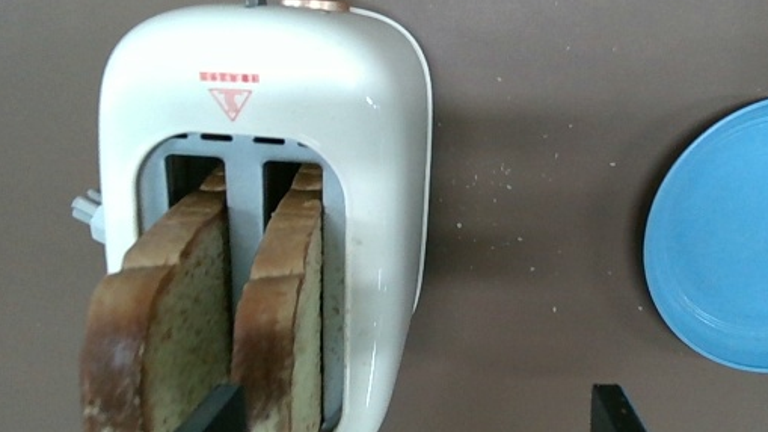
Q: Which thirds line would the toaster have to cross the centre of the frame to reach: right or left?
A) left
B) right
A: B)
Q: Is the gripper's horizontal pixel coordinate larger or smaller than the toaster's, when x is measured from the left edge of the camera image?
A) larger
B) smaller
A: A)
